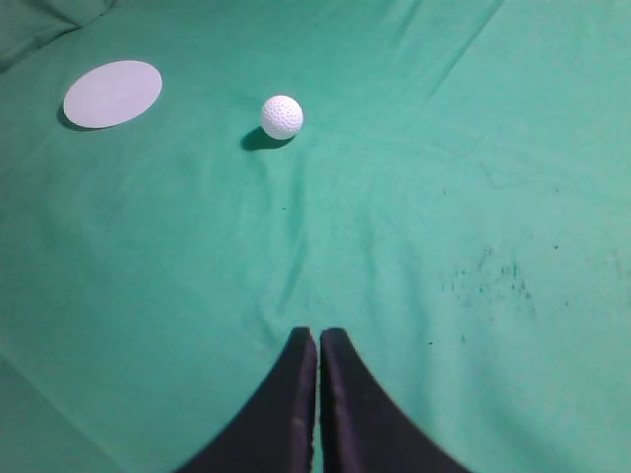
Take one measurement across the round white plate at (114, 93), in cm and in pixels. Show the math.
Real span ≈ 12.1 cm
Opposite edges: (64, 110), (161, 78)
Apparent span = √((161 - 64)² + (110 - 78)²) = 102 px
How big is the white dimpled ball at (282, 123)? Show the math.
Real span ≈ 4.0 cm
Opposite edges: (282, 96), (282, 139)
Apparent span = 139 - 96 = 43 px
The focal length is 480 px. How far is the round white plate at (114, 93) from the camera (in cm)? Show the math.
Depth = focal length × real span / apparent span = 480 × 12.1 / 102 = 56.9 cm
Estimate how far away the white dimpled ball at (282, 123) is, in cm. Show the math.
Depth = focal length × real span / apparent span = 480 × 4.0 / 43 = 44.7 cm
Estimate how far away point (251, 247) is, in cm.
38.2
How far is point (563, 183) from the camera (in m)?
0.360
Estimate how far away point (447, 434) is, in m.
0.262
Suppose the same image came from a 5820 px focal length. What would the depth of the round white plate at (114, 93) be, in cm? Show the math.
Depth = focal length × real span / apparent span = 5820 × 12.1 / 102 = 690.4 cm
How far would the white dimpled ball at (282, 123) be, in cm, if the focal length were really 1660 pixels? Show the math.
Depth = focal length × real span / apparent span = 1660 × 4.0 / 43 = 154.4 cm
